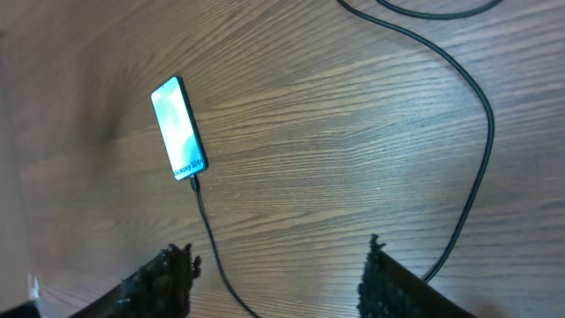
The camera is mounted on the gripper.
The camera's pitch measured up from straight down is 30 deg.
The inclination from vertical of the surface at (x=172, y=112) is 89 deg.
